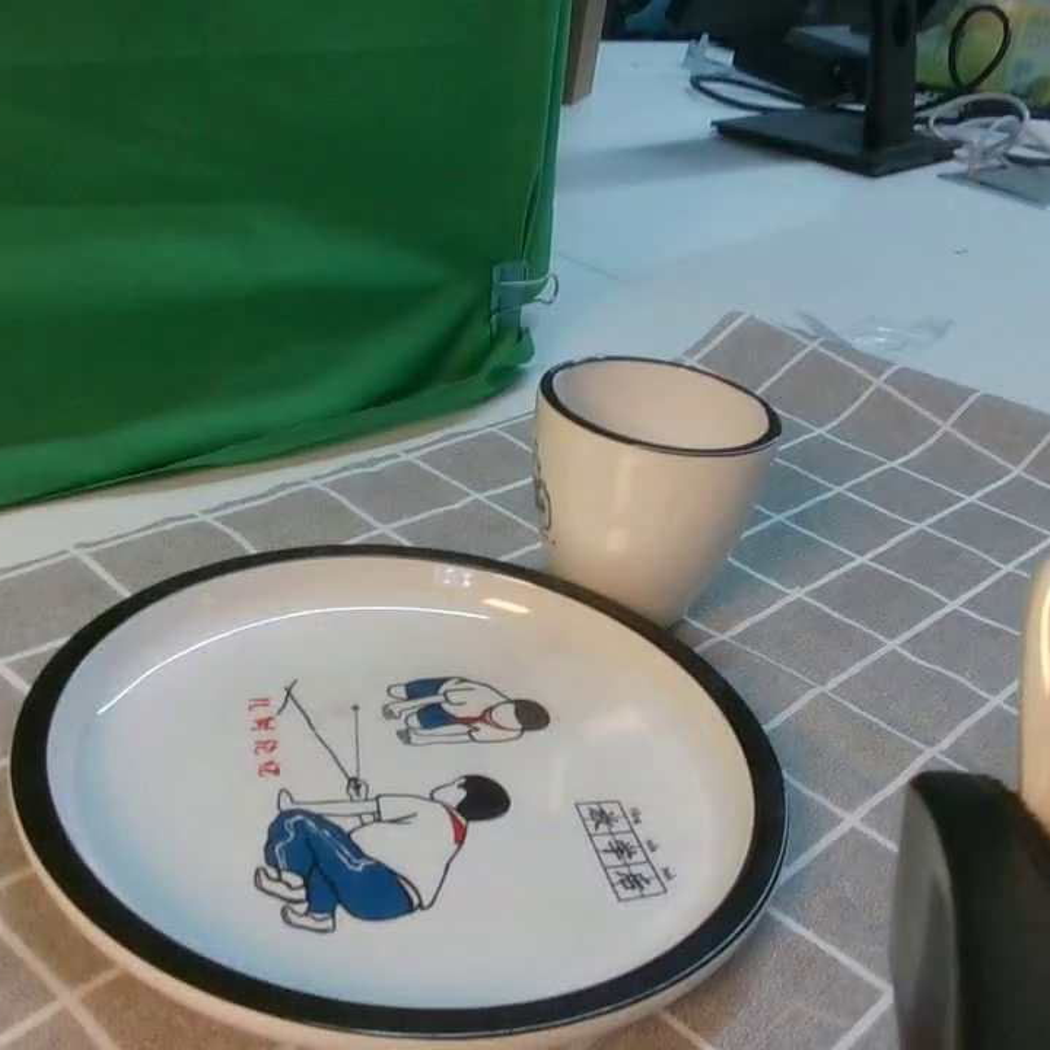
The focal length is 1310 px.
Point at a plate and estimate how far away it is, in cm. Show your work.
Position in the image: (401, 796)
Endpoints: (12, 796), (783, 796)
Size in pixels = 783 - 12 = 771 px
Actual size ≈ 18.3 cm
Depth = focal length * actual size / size in pixels = 1310 * 18.3 / 771 = 31.1 cm
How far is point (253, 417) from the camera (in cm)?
49.8
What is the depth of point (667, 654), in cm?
38.8
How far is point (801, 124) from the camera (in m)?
1.248
